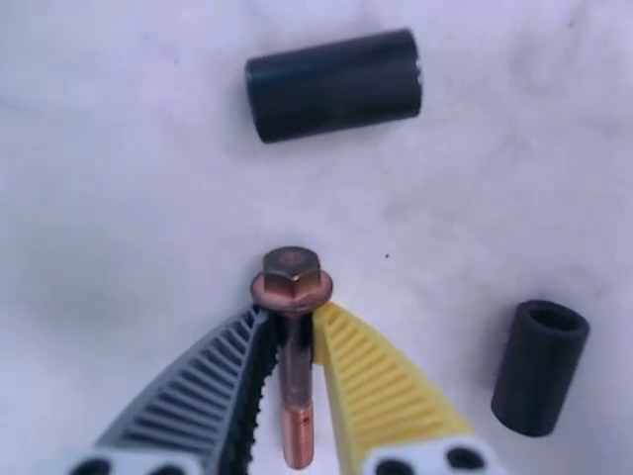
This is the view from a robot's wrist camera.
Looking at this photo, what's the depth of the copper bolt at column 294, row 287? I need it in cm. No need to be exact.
11 centimetres
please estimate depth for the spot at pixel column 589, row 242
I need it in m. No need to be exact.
0.12 metres
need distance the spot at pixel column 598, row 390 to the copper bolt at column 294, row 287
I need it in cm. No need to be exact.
10 centimetres
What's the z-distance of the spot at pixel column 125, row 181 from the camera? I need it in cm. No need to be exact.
12 centimetres
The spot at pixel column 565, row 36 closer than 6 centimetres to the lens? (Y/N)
N
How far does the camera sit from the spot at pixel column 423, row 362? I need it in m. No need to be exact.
0.14 metres
